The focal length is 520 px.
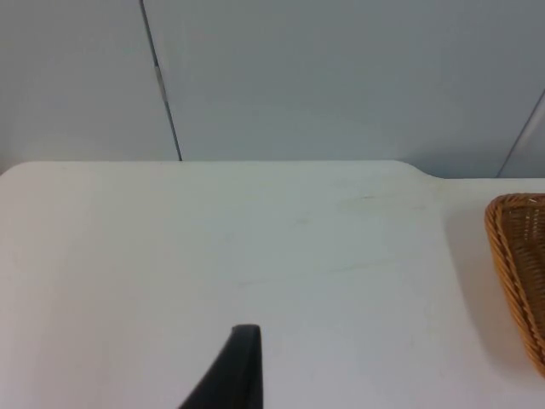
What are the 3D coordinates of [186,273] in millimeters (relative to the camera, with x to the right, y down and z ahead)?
(-94, 63, 549)

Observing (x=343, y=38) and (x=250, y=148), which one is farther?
(x=250, y=148)

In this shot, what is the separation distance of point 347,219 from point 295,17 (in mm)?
227

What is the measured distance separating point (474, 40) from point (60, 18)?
1.279ft

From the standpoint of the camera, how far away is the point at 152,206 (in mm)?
600

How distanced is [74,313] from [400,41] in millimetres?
416

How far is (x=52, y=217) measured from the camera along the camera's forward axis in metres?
0.59

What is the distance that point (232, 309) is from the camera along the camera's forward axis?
1.723 feet

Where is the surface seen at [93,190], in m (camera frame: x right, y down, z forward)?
(-0.213, -0.027, 0.613)

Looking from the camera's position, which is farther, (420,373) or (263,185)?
(263,185)

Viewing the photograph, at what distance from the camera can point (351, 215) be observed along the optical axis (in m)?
0.60

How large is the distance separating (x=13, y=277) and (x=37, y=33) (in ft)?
0.80

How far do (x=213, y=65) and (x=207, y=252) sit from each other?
0.640 ft

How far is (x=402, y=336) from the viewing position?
51.2 centimetres

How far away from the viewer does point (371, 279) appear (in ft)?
1.80

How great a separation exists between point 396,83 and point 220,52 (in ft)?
0.62

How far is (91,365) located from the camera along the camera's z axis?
1.604ft

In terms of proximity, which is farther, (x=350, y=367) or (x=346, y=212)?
(x=346, y=212)

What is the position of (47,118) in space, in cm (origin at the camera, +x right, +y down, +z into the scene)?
(-25.0, -10.4, 57.6)

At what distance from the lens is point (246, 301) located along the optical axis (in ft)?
1.74

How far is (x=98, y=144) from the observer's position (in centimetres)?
61.3
